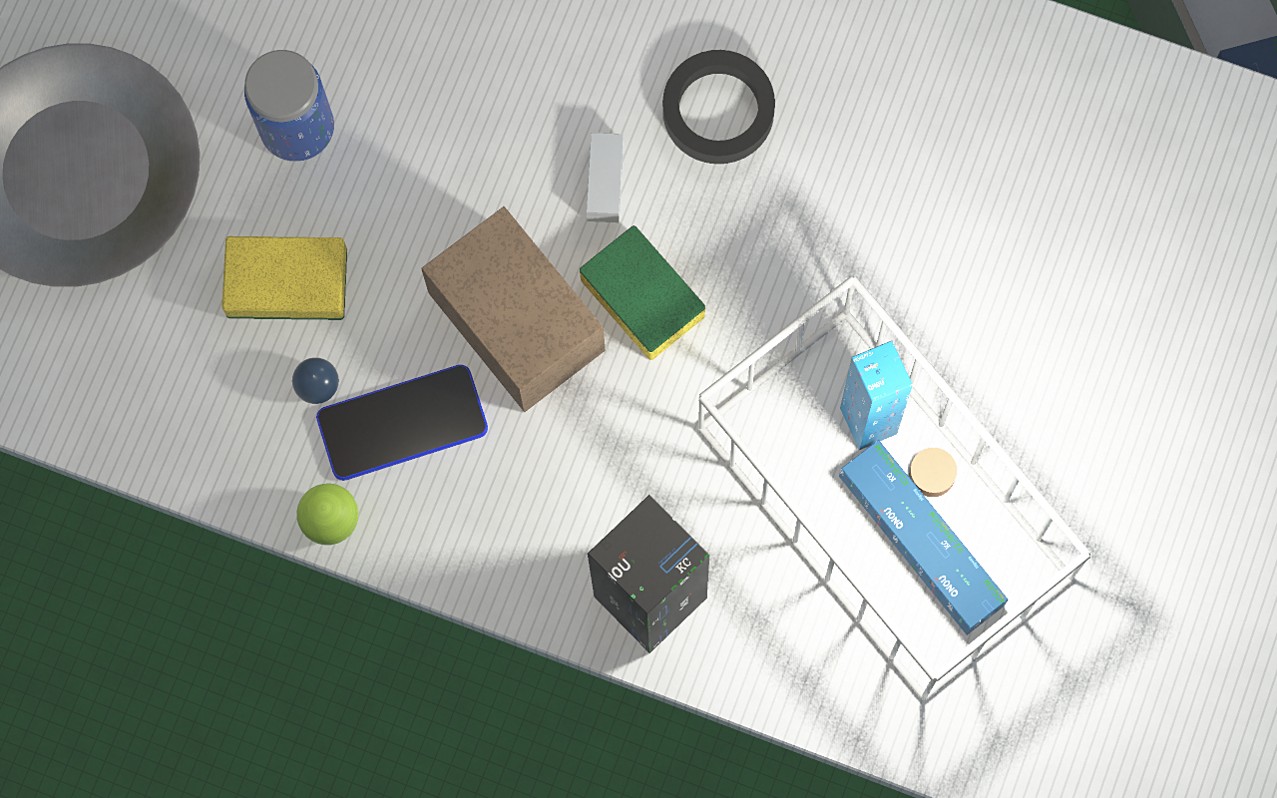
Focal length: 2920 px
[INFO] the sponge at (284, 277) z distance from camera (m): 2.7
[INFO] the block at (605, 178) z distance from camera (m): 2.8
[INFO] the ball at (327, 514) z distance from camera (m): 2.6
[INFO] the box at (875, 394) z distance from camera (m): 2.5
[INFO] the surface at (439, 336) z distance from camera (m): 2.7
[INFO] the surface at (1125, 562) z distance from camera (m): 2.7
[INFO] direct distance the box at (875, 394)–the ball at (327, 514) (m): 0.5
